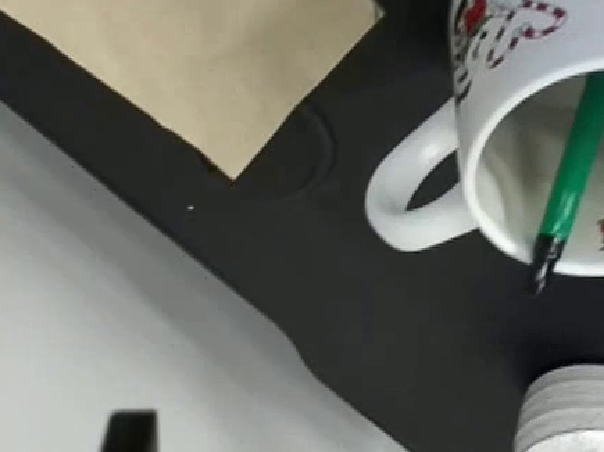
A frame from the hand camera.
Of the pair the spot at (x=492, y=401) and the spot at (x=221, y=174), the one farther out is the spot at (x=492, y=401).
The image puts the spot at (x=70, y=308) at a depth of 591 millimetres.
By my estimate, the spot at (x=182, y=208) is 477 millimetres from the camera.
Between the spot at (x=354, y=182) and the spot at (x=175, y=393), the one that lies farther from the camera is the spot at (x=175, y=393).
